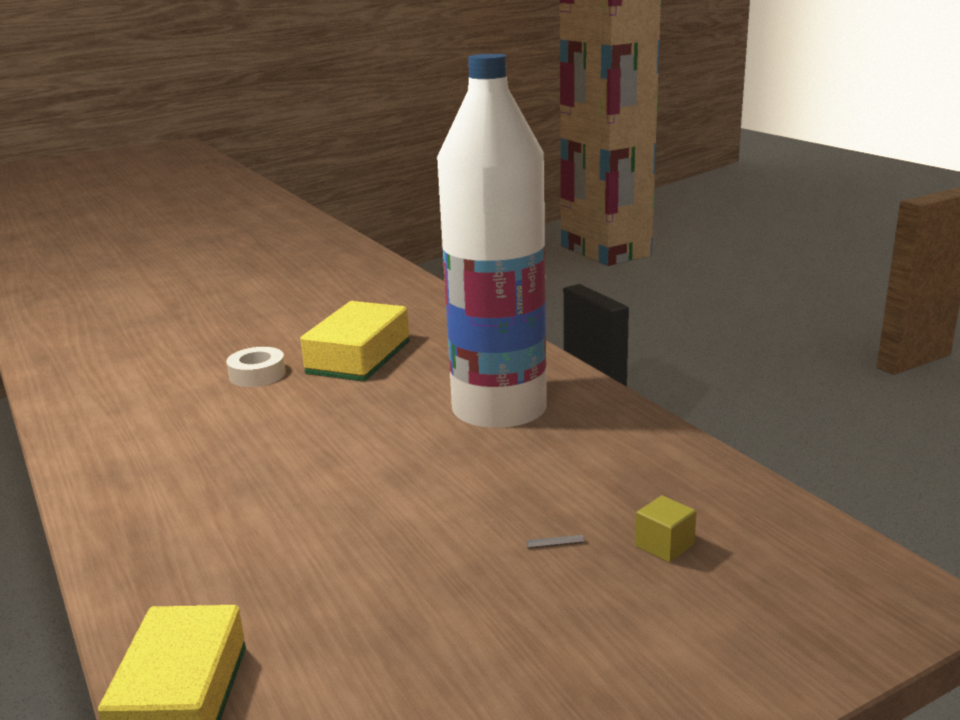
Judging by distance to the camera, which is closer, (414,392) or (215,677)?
(215,677)

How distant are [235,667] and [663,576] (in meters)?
0.28

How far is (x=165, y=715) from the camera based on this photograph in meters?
0.51

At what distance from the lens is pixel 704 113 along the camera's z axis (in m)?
5.14

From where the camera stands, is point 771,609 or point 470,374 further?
point 470,374

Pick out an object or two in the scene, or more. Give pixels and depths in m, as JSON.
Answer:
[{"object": "sponge", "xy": [355, 341], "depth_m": 0.935}]

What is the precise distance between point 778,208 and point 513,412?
160.00 inches

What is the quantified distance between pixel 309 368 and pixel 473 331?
226 mm

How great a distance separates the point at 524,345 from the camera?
82.2 centimetres

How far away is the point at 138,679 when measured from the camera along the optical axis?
0.53m

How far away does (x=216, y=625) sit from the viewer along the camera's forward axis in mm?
564

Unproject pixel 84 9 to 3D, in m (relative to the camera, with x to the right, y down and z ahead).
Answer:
(-1.169, -1.036, 2.827)

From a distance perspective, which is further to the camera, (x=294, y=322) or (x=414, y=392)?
(x=294, y=322)

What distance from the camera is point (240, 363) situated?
3.123 feet

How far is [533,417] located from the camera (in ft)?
2.81

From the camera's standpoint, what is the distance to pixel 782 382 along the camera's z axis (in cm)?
285.2

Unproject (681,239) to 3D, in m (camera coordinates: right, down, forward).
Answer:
(0.883, -0.528, 4.189)

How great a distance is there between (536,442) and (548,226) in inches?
146.03
